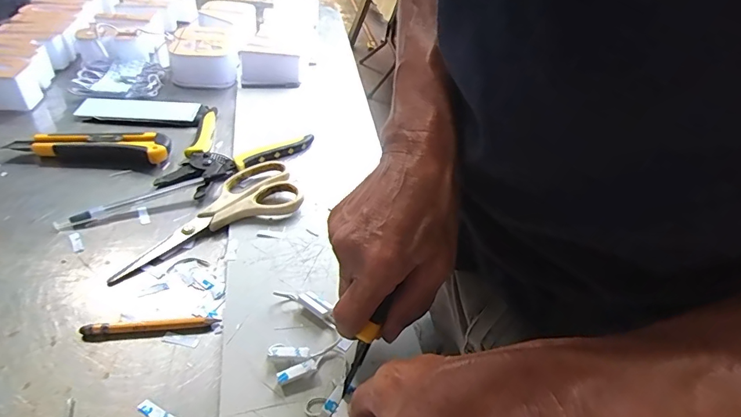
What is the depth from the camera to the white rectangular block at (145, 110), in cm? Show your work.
Edges: (77, 108), (197, 113)
Real span across the line of sight ≈ 14.9 cm
Apparent span = √((197 - 77)² + (113 - 108)²) = 120 px
Focal length ≈ 450 px
Depth = focal length × real span / apparent span = 450 × 14.9 / 120 = 55.9 cm
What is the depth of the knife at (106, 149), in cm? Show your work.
Edges: (30, 149), (170, 149)
Real span across the line of sight ≈ 14.6 cm
Apparent span = 170 - 30 = 140 px
Depth = focal length × real span / apparent span = 450 × 14.6 / 140 = 46.9 cm
